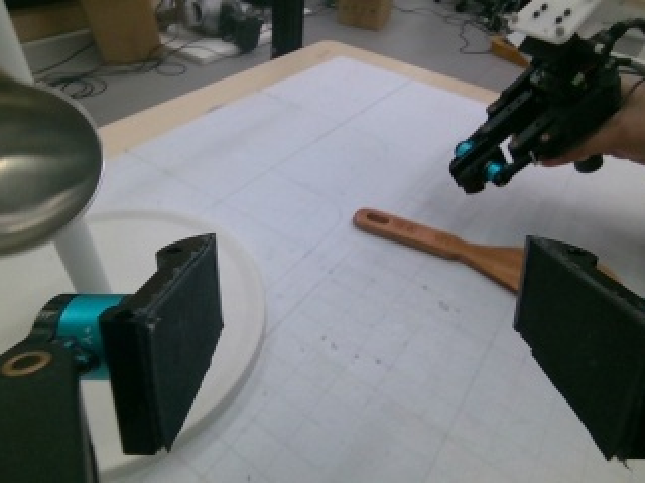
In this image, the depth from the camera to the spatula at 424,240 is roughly 36.4 cm.
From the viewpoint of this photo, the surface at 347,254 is 35.5 cm away.
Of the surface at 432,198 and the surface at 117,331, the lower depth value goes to the surface at 117,331.
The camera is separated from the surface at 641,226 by 42.0 cm.
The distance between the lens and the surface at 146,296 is 7.3 cm.
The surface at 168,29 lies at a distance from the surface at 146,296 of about 273.6 cm.
